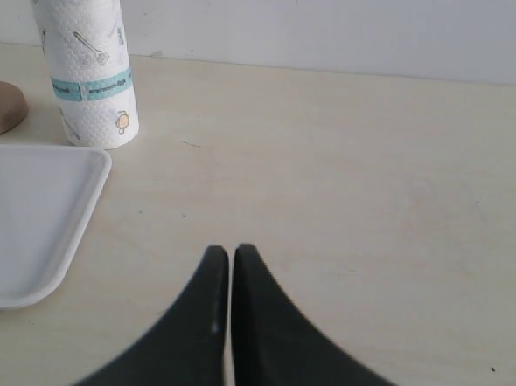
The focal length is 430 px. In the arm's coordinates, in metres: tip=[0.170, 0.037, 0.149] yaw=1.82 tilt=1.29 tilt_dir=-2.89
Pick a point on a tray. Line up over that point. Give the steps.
Tray: at (17, 223)
Where the gripper would land: below the picture
Gap right in the picture ≈ -0.184 m
Gap up in the picture ≈ 0.189 m
Picture right, in the arm's axes = (cos(yaw), sin(yaw)) = (cos(1.82), sin(1.82)) = (-0.247, 0.969)
Picture up, in the arm's axes = (-sin(yaw), cos(yaw)) = (-0.969, -0.247)
Move = gap right × picture right + gap up × picture up = -0.184 × (-0.247, 0.969) + 0.189 × (-0.969, -0.247) = (-0.138, -0.225) m
Target = tip + move = (0.170, 0.037) + (-0.138, -0.225) = (0.032, -0.188) m
Length of the move = √((-0.138)² + (-0.225)²) = 0.264 m
Lined up before moving (within 0.02 m)? 0.264 ≥ 0.02, so no
